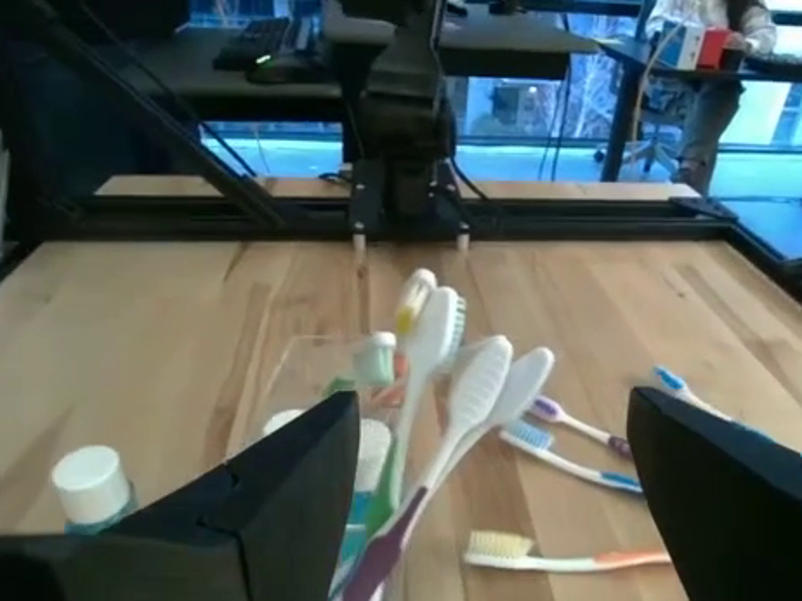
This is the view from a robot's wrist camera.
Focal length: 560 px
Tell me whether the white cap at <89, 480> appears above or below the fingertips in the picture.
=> below
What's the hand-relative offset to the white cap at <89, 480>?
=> left: 146 mm; down: 76 mm; forward: 77 mm
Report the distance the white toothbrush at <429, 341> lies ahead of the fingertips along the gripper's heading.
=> 79 mm
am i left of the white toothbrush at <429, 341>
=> no
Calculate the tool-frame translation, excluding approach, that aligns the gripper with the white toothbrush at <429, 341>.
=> left: 18 mm; down: 20 mm
